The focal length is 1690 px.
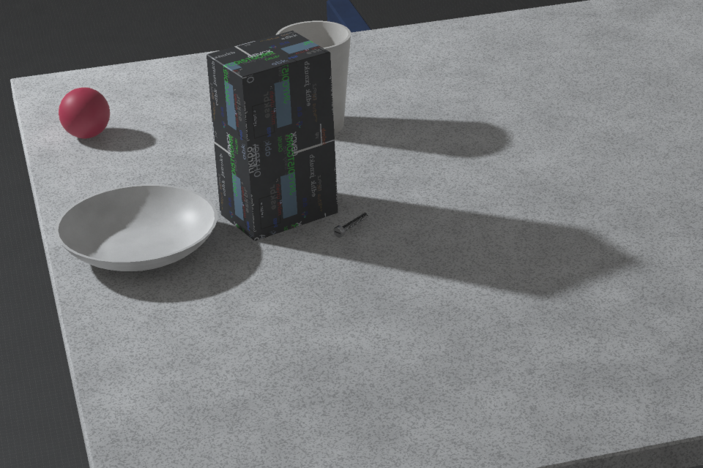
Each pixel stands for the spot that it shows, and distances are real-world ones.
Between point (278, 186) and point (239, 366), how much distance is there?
24.6 cm

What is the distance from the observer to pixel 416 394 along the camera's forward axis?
141.8cm

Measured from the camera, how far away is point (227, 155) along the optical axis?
65.06 inches

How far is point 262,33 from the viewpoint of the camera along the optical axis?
4.011 metres

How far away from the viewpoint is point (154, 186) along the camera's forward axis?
5.585ft

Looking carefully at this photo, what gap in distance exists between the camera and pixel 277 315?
153.7cm

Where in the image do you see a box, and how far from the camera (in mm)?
(273, 133), 1619 mm

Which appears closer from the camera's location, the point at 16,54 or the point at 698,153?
the point at 698,153

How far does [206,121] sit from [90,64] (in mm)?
2042

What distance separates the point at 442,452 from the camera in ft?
4.416

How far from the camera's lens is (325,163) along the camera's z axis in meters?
1.669

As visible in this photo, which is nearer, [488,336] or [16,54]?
[488,336]

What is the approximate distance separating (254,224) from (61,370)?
1.206 meters

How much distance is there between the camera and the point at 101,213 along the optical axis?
1.687m

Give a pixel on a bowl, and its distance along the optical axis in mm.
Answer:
(136, 227), 1686 mm

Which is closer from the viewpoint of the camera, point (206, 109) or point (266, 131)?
point (266, 131)

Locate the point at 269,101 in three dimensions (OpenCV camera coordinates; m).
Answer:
(-0.078, -0.126, 1.601)

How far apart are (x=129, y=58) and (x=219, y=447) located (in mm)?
2643

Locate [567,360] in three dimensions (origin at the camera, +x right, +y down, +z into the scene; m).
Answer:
(0.186, 0.109, 1.454)
